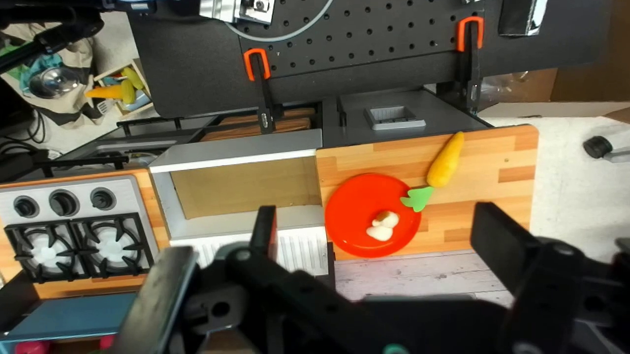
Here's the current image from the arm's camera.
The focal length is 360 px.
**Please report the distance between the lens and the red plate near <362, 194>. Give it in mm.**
Around 695 mm.

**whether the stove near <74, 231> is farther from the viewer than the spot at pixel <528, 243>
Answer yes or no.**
Yes.

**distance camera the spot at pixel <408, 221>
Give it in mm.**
The depth is 713 mm.

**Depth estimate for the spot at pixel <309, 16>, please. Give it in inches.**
Around 18 in.

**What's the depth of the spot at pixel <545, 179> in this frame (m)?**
Approximately 1.24 m.

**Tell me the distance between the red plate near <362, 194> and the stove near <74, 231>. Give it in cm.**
Around 60 cm, point to point.

